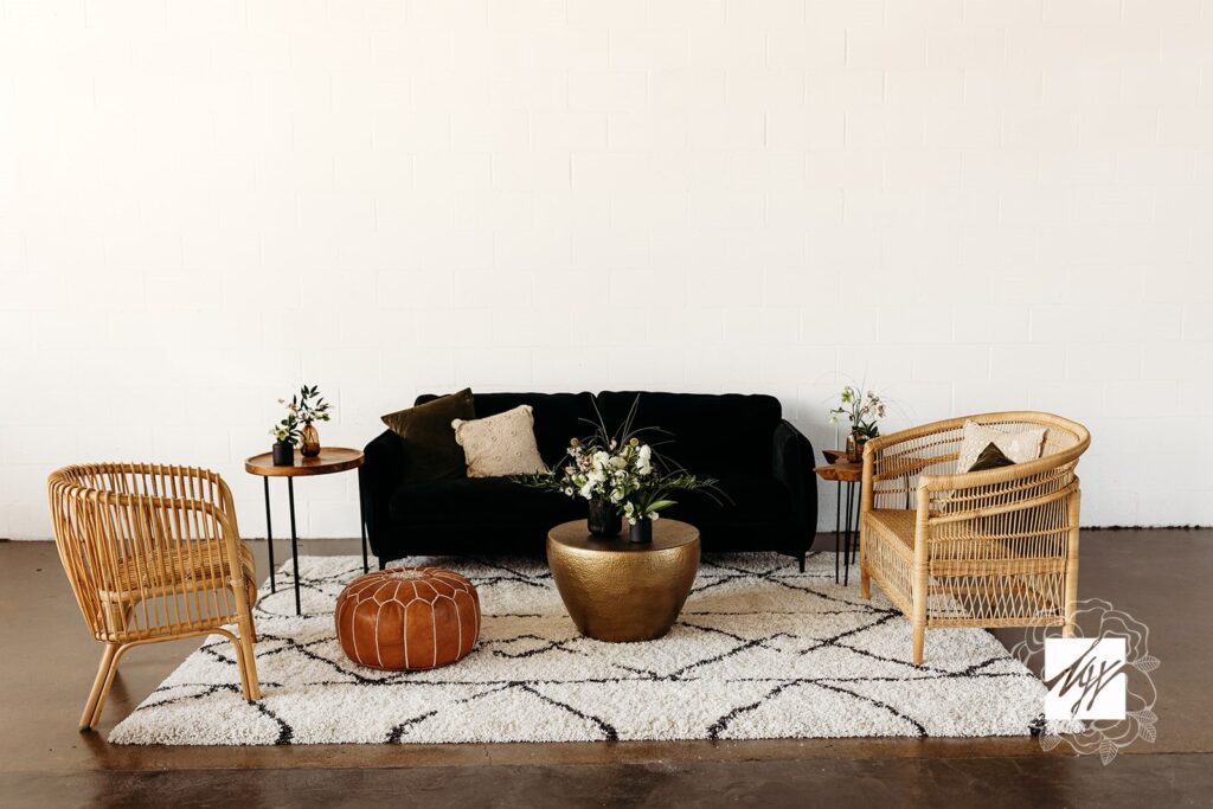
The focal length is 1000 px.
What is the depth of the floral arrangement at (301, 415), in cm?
450.8
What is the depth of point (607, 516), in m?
3.893
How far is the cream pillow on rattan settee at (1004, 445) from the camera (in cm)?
423.0
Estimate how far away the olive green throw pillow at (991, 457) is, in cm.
390.2
